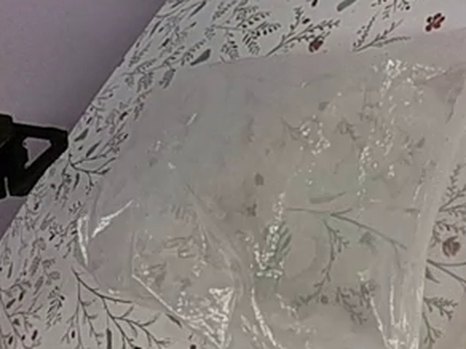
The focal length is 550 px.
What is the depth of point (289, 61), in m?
0.476
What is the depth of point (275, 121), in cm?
43.4
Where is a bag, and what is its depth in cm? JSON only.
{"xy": [315, 207], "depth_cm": 35.8}
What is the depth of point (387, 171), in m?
0.338
